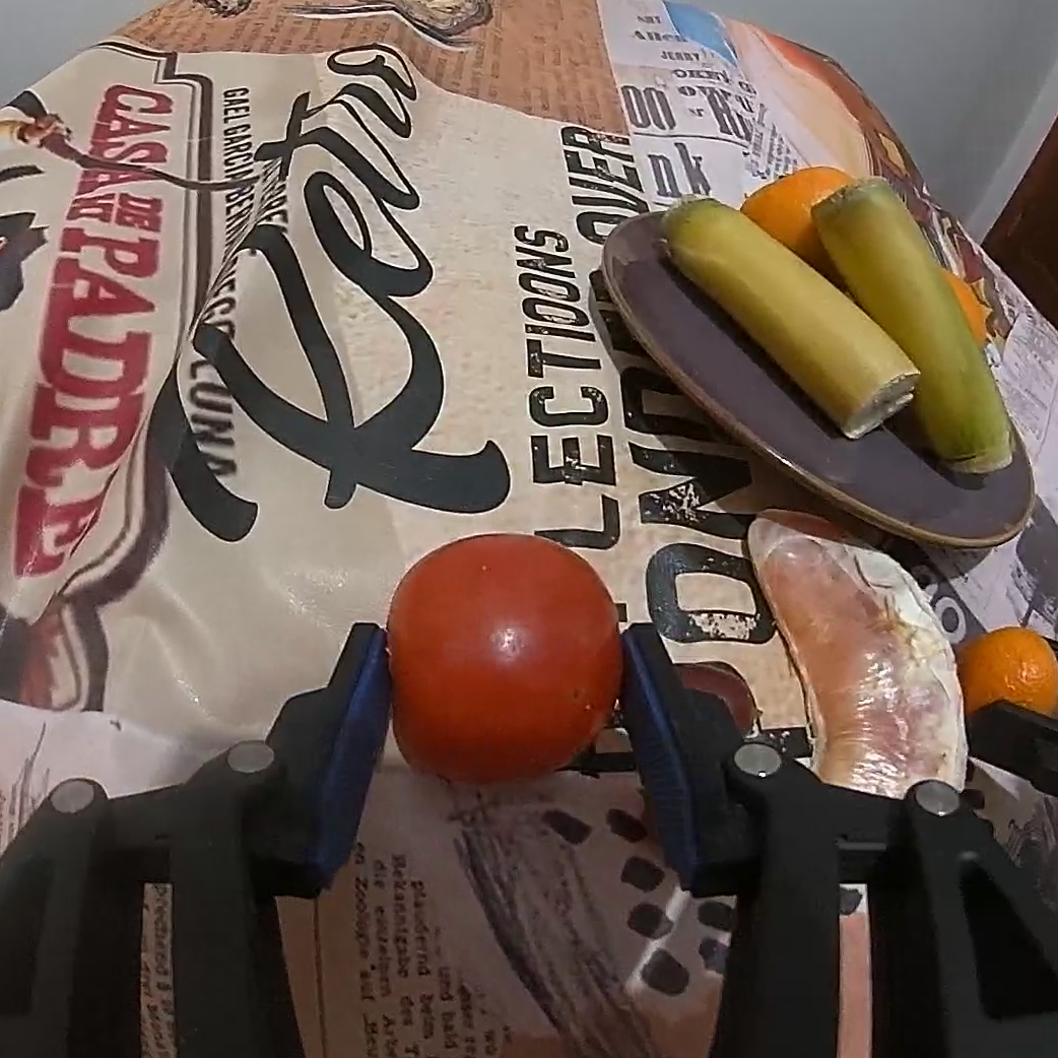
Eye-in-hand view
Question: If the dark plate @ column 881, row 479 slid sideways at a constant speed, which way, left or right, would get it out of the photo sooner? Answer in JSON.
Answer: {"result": "right"}

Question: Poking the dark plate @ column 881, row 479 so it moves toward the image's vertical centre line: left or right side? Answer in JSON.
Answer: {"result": "right"}

